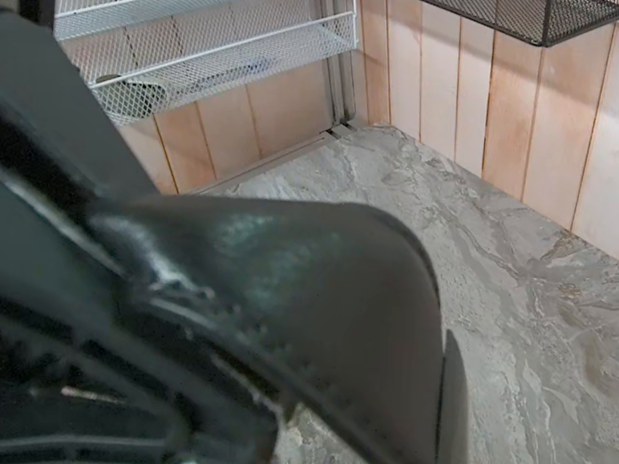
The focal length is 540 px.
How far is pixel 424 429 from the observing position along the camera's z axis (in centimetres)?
8.7

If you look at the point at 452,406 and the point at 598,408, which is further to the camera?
the point at 598,408

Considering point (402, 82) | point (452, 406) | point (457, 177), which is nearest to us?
point (452, 406)

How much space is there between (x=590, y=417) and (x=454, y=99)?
40.1cm

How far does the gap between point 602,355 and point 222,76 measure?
0.50 meters

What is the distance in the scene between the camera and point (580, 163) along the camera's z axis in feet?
1.71

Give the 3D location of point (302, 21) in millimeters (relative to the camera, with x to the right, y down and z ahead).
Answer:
(-5, -254, 703)

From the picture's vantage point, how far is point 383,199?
2.170 ft

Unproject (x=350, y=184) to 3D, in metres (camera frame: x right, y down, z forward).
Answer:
(0.056, -0.057, 0.695)

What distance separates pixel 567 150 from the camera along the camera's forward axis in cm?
53.1

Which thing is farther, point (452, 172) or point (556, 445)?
point (452, 172)

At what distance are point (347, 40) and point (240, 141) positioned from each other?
0.20 metres

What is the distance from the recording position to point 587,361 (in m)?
0.43

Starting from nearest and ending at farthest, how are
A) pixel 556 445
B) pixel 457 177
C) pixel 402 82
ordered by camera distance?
pixel 556 445
pixel 457 177
pixel 402 82

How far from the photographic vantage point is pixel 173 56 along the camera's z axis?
644mm

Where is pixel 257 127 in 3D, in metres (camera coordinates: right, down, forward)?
(-0.067, -0.141, 0.805)

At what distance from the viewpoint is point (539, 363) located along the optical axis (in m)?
0.44

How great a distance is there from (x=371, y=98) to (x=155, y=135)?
304mm

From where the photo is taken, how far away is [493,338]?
18.59 inches

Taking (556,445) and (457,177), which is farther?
(457,177)

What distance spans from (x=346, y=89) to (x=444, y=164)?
229 millimetres

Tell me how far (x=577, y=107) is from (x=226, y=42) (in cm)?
41.7

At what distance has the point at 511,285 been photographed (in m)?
0.52
